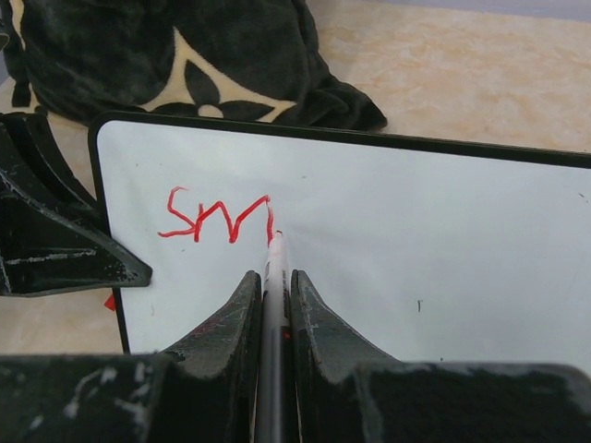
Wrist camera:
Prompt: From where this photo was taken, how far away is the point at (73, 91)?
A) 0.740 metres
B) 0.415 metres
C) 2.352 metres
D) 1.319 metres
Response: B

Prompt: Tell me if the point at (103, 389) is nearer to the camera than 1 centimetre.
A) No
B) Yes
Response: A

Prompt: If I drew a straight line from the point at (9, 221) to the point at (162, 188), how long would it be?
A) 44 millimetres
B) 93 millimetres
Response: B

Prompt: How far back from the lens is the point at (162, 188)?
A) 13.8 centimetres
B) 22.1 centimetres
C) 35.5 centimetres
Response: B

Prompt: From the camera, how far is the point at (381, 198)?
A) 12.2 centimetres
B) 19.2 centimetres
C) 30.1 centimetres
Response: B

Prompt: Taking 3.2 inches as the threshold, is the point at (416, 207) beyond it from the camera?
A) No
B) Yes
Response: B

